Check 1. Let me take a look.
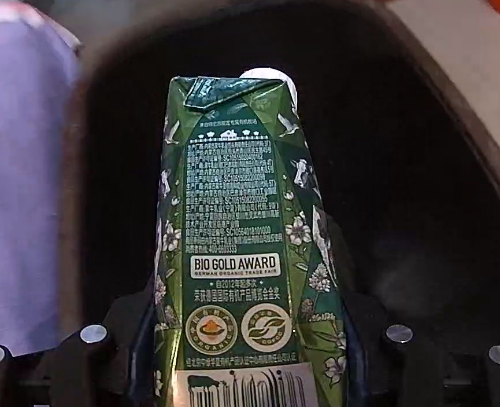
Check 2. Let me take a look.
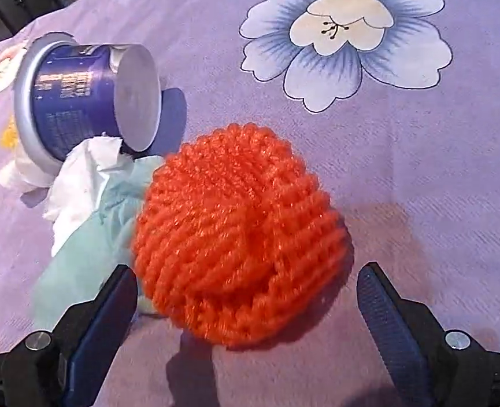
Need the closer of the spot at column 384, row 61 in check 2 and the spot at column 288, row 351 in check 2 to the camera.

Going with the spot at column 288, row 351 in check 2.

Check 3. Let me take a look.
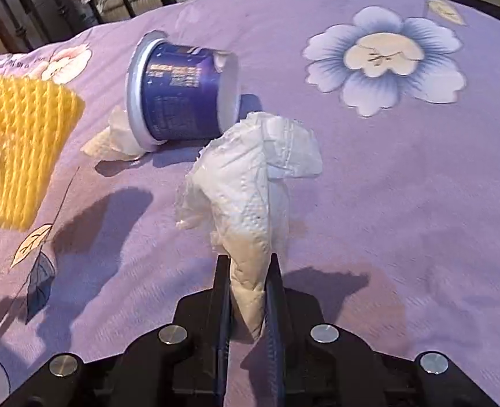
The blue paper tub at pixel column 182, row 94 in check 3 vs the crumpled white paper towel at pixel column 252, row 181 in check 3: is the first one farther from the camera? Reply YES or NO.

YES

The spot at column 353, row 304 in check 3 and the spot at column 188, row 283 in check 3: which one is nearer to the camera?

The spot at column 353, row 304 in check 3 sits closer.

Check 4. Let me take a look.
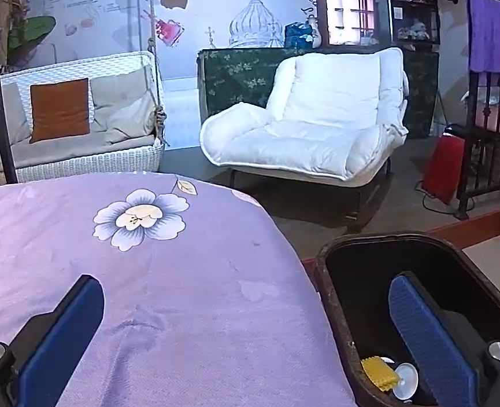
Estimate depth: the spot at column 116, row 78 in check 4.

Depth: 178.2 centimetres.

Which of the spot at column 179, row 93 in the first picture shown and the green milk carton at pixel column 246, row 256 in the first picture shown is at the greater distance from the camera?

That's the spot at column 179, row 93 in the first picture shown.

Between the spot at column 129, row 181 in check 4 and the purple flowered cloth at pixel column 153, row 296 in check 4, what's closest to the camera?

The nearer one is the purple flowered cloth at pixel column 153, row 296 in check 4.

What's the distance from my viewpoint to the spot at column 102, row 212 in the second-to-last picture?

Close to 24.3 centimetres.

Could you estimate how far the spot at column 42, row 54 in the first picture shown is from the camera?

About 23.0 centimetres from the camera.

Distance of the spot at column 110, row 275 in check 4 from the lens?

The spot at column 110, row 275 in check 4 sits about 36.4 centimetres away.

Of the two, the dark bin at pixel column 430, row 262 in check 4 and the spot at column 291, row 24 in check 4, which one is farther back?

the spot at column 291, row 24 in check 4

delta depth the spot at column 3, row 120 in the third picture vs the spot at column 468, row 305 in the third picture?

Looks like 2.1 centimetres.

